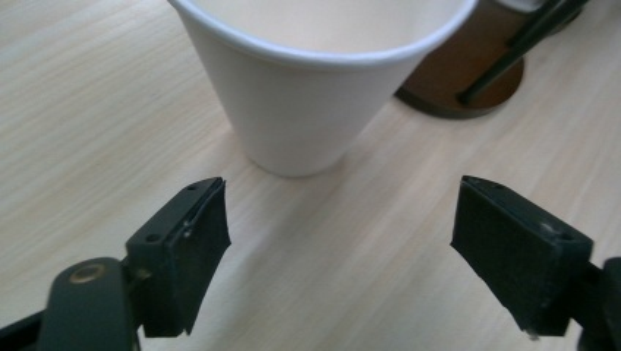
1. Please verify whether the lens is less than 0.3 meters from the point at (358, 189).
yes
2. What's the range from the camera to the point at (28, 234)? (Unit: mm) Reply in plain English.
The point at (28, 234) is at a depth of 141 millimeters.
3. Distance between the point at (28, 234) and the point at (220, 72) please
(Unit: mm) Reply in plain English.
The actual distance between the point at (28, 234) and the point at (220, 72) is close to 126 millimeters.
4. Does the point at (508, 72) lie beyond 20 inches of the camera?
no
